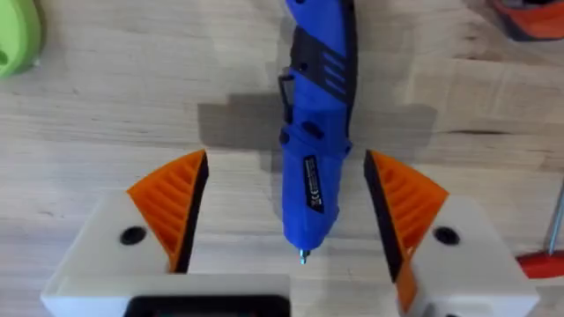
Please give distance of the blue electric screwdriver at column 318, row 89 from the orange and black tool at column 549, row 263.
About 309mm, straight-line.
